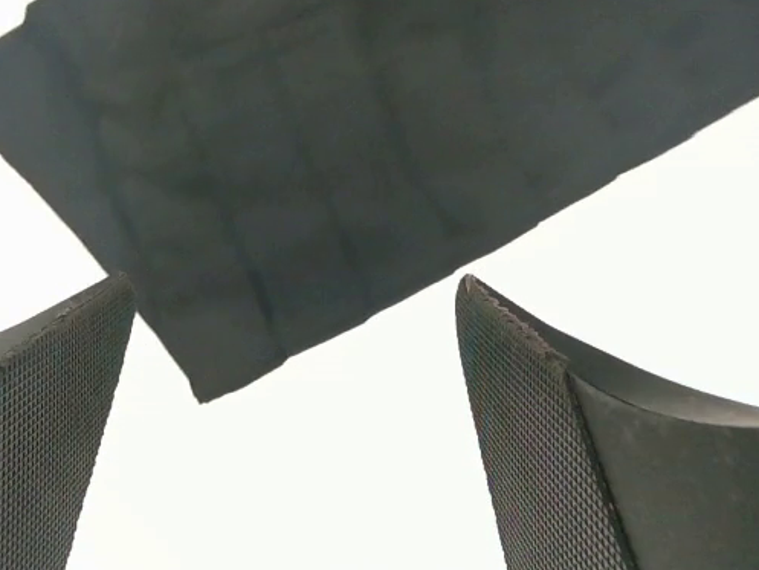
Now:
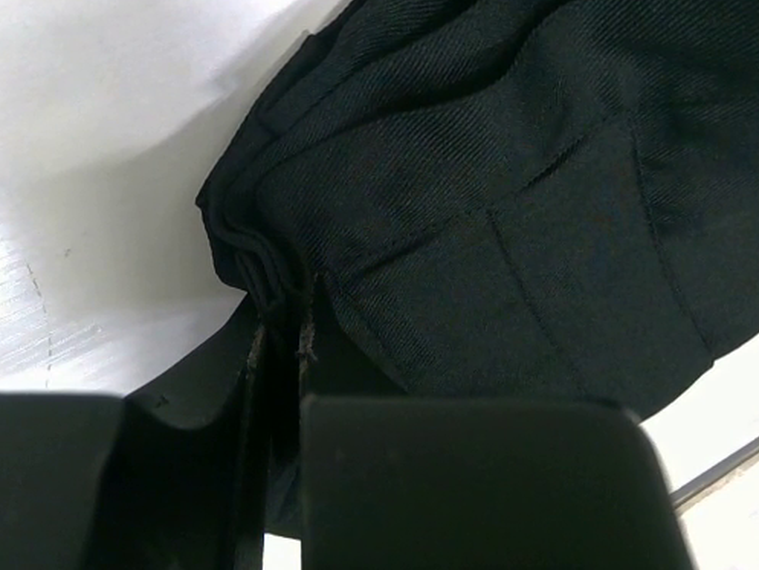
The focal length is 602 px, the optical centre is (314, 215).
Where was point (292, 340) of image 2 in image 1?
on the gripper
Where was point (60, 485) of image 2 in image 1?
on the gripper
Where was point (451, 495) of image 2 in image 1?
on the gripper
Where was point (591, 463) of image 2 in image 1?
on the gripper
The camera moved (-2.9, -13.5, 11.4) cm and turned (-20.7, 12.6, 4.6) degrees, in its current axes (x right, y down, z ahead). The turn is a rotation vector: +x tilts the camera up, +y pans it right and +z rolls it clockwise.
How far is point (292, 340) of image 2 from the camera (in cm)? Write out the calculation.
In image 1: it moves with the camera, so can't triangulate
Depth ≈ 10.1 cm
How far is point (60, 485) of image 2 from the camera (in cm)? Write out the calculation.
In image 1: it moves with the camera, so can't triangulate
Depth ≈ 3.1 cm
